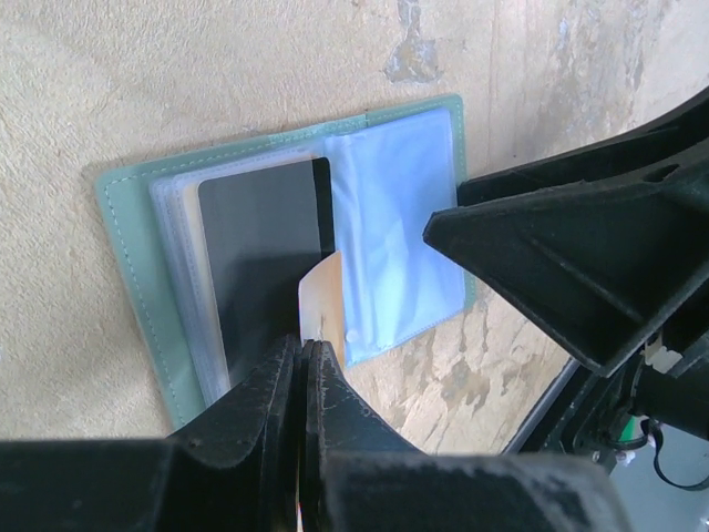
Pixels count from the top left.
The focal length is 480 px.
the spot at pixel 58,154 distance from viewpoint (centimetres): 12.7
camera range to the spot at pixel 53,400 (centimetres): 13.9
farther from lens, the spot at pixel 626,37 or the spot at pixel 439,369: spot at pixel 626,37
